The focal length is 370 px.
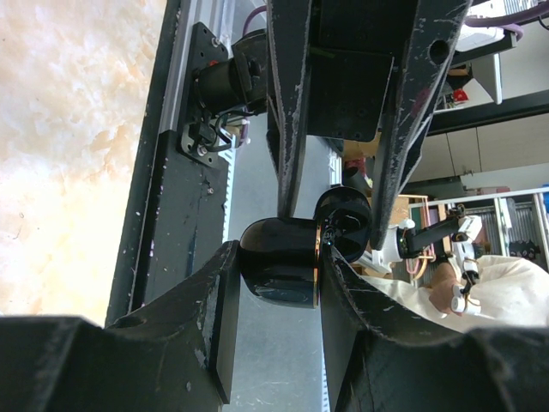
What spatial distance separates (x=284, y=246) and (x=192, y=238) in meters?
0.34

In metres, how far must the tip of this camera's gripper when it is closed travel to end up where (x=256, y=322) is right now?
0.43

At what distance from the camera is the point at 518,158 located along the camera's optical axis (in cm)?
419.3

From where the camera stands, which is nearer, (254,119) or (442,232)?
(254,119)

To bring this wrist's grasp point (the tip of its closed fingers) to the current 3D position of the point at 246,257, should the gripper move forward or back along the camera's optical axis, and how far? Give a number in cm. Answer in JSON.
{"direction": "back", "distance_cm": 2.1}

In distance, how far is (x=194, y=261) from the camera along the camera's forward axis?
0.45 m

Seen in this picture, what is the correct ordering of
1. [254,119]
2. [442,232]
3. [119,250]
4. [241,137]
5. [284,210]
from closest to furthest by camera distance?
[284,210] → [119,250] → [241,137] → [254,119] → [442,232]

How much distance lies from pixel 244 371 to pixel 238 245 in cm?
42.8

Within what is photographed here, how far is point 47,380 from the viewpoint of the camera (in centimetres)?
3.2

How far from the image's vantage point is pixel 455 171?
4.54 meters

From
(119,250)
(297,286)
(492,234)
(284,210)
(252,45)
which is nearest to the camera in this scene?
(297,286)

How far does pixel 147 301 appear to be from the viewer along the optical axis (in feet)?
1.26

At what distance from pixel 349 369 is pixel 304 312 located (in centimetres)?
63.0

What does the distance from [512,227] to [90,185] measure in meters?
3.89

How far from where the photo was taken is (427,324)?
0.243ft

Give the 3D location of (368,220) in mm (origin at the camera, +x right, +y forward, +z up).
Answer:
(38, 148, -6)

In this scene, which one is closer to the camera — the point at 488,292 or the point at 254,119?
the point at 254,119

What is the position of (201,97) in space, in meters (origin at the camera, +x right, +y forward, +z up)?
(-0.094, 0.474, 0.139)

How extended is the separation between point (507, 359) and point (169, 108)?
460mm

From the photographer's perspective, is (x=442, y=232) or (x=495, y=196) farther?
(x=495, y=196)

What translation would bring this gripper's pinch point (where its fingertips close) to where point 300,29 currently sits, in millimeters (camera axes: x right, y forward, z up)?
(9, 2, 92)

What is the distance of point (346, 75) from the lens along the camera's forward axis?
0.18m

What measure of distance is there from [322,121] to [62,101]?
25.3 centimetres

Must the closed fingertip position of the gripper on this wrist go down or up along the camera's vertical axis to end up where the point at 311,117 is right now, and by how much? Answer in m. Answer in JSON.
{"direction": "up", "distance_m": 0.068}

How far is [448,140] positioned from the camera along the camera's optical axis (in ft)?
14.27

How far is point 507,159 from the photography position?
4.24 meters

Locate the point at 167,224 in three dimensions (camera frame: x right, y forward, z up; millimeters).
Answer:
(-121, 421, -21)
